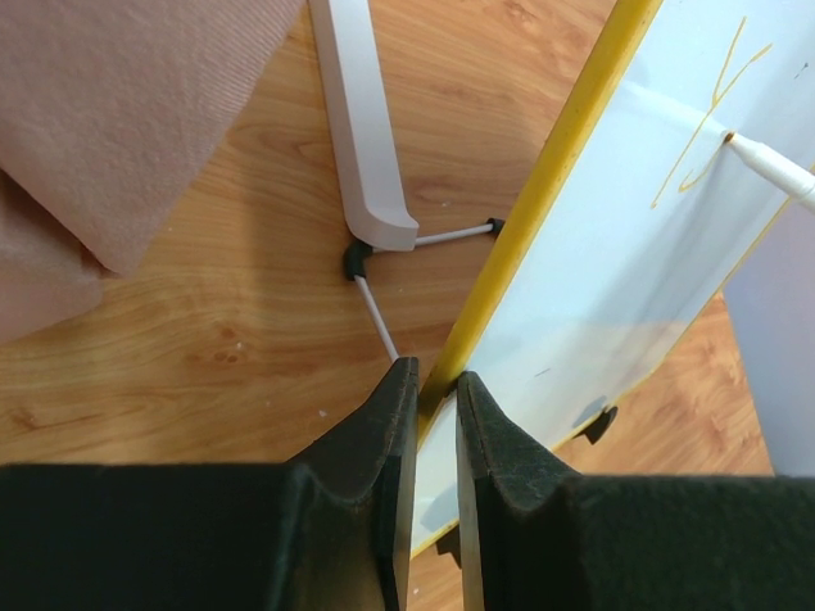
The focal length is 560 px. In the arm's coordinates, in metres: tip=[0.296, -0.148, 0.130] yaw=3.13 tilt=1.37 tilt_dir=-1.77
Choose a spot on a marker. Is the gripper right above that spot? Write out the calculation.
Marker: pixel (809, 190)
Spot straight below the gripper: (238, 435)
Offset right in the image: about 0.083 m
Offset up in the image: about 0.063 m
Image right, in the arm's axes = (cos(yaw), sin(yaw)) = (cos(3.13), sin(3.13)) = (-1.000, 0.012)
Image up, in the arm's axes = (-sin(yaw), cos(yaw)) = (-0.012, -1.000)
Move = offset right * image right + offset up * image up = 0.083 * (-1.000, 0.012) + 0.063 * (-0.012, -1.000) = (-0.084, -0.062) m
Goal = tip + move = (0.296, -0.148) + (-0.084, -0.062) = (0.212, -0.210) m
Length of the move = sqrt((-0.084)^2 + (-0.062)^2) = 0.104 m
Lined up (within 0.02 m)? 0.104 >= 0.02, so no
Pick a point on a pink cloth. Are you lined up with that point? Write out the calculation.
Pink cloth: pixel (68, 96)
Spot straight below the gripper: (238, 435)
Offset right in the image: about -0.097 m
Offset up in the image: about -0.014 m (as if seen from straight overhead; perspective puts the point's pixel above the landing spot)
Image right, in the arm's axes = (cos(yaw), sin(yaw)) = (cos(3.13), sin(3.13)) = (-1.000, 0.012)
Image up, in the arm's axes = (-sin(yaw), cos(yaw)) = (-0.012, -1.000)
Move = offset right * image right + offset up * image up = -0.097 * (-1.000, 0.012) + (-0.014) * (-0.012, -1.000) = (0.097, 0.013) m
Goal = tip + move = (0.296, -0.148) + (0.097, 0.013) = (0.393, -0.135) m
Length of the move = sqrt(0.097^2 + 0.013^2) = 0.098 m
Lined up (within 0.02 m)? 0.098 >= 0.02, so no
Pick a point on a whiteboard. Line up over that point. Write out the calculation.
Whiteboard: pixel (764, 66)
Spot straight below the gripper: (238, 435)
Offset right in the image: about 0.045 m
Offset up in the image: about 0.084 m
Image right, in the arm's axes = (cos(yaw), sin(yaw)) = (cos(3.13), sin(3.13)) = (-1.000, 0.012)
Image up, in the arm's axes = (-sin(yaw), cos(yaw)) = (-0.012, -1.000)
Move = offset right * image right + offset up * image up = 0.045 * (-1.000, 0.012) + 0.084 * (-0.012, -1.000) = (-0.046, -0.083) m
Goal = tip + move = (0.296, -0.148) + (-0.046, -0.083) = (0.250, -0.231) m
Length of the move = sqrt((-0.046)^2 + (-0.083)^2) = 0.095 m
Lined up already (within 0.02 m)? 0.095 >= 0.02, so no
